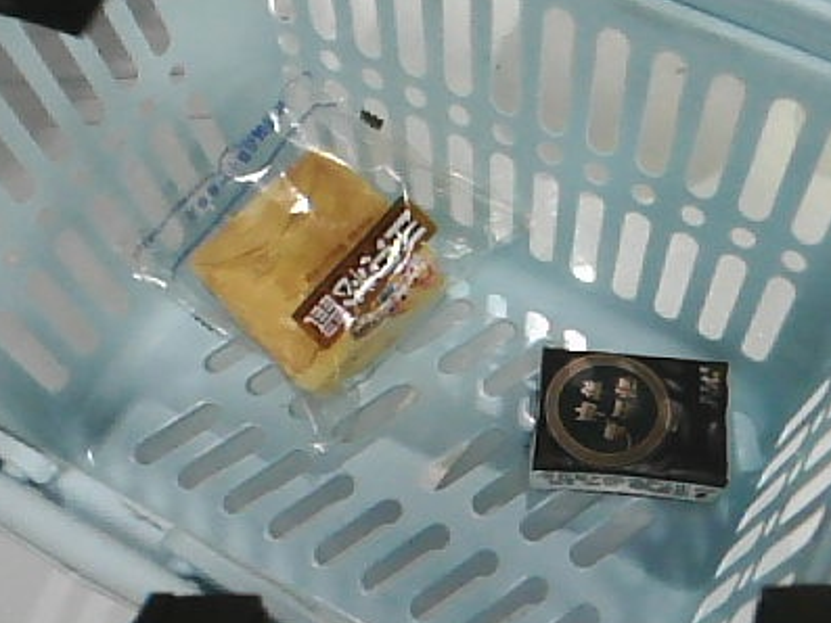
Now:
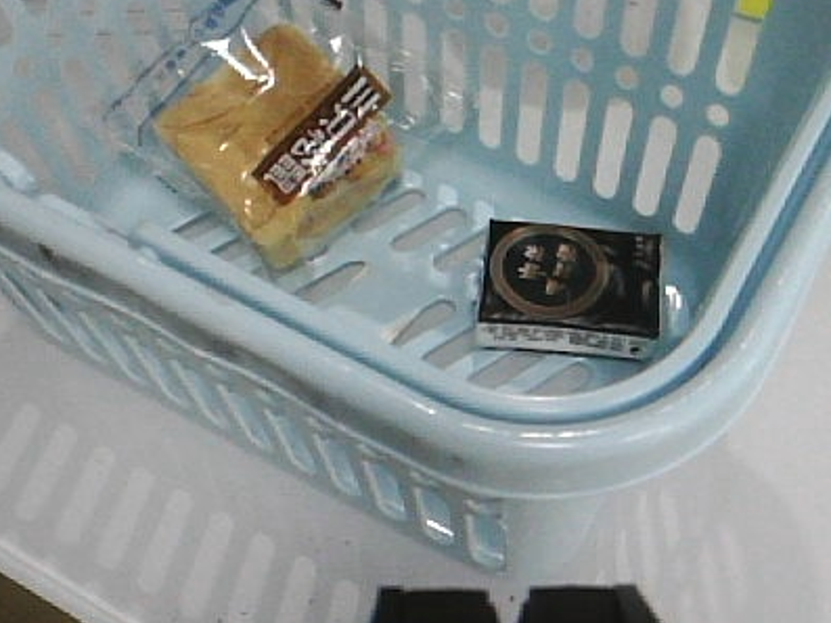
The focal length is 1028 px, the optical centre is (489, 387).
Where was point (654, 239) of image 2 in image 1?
[720, 369]
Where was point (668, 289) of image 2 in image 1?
[735, 418]
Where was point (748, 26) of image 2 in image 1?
[830, 184]
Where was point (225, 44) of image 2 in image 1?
[260, 176]
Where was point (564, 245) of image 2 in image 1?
[623, 379]
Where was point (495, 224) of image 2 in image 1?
[549, 353]
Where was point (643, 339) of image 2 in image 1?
[711, 487]
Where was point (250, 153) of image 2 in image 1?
[289, 291]
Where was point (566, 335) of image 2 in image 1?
[626, 481]
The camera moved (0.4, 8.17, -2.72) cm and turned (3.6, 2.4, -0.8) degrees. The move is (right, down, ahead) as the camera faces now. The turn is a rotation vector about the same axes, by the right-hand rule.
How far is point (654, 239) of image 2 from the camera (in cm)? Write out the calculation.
Match in image 1: (720, 369)
Lens distortion: small
Without the rotation = (720, 369) rotated by (-3.6, -2.4, 0.8) degrees = (675, 436)
Shift in y = 436 - 239 = 197 px
Pixels from centre = 436 - 387 = 49 px
Depth = (focal length * move down - pixels from centre * move ahead) / shift = (1028 * 8.17 - 49 * (-2.72)) / 197 = (8398.76 - (-133.28)) / 197 = 8532.04 / 197 = 43.3 cm
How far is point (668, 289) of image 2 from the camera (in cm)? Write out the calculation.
Match in image 1: (735, 418)
Lens distortion: small
Without the rotation = (735, 418) rotated by (-3.6, -2.4, 0.8) degrees = (690, 485)
Shift in y = 485 - 289 = 196 px
Pixels from centre = 485 - 387 = 98 px
Depth = (focal length * move down - pixels from centre * move ahead) / shift = (1028 * 8.17 - 98 * (-2.72)) / 196 = (8398.76 - (-266.56)) / 196 = 8665.32 / 196 = 44.2 cm
